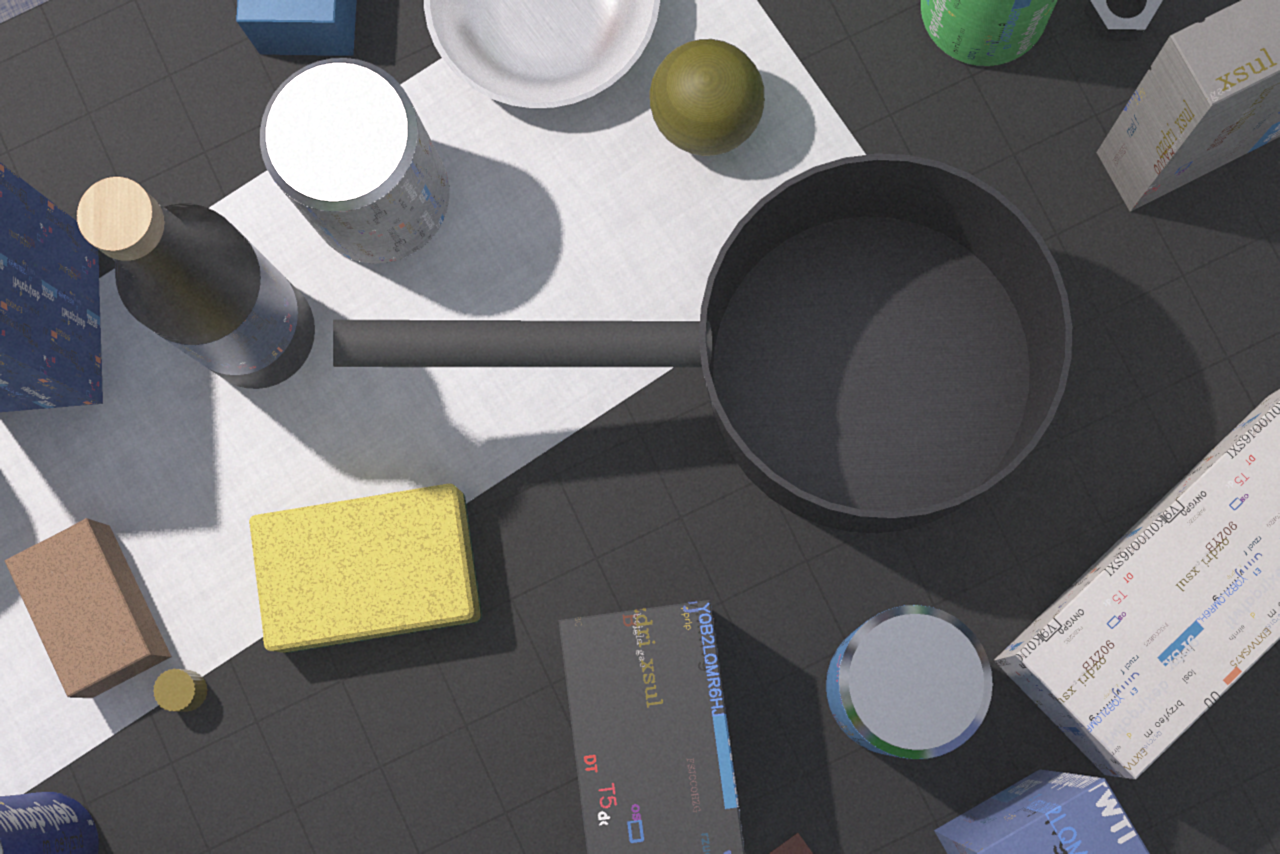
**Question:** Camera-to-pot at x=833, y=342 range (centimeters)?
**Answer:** 96.8 centimetres

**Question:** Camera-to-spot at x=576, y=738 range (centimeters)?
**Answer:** 87.4 centimetres

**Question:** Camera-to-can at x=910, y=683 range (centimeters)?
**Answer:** 82.4 centimetres

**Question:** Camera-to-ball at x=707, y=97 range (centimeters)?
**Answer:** 93.7 centimetres

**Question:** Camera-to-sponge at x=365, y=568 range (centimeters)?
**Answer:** 93.1 centimetres

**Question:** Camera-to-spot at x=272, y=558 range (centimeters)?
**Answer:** 93.4 centimetres

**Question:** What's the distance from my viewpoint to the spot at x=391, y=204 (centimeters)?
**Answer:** 90.2 centimetres

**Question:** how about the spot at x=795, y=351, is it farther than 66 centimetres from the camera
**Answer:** yes

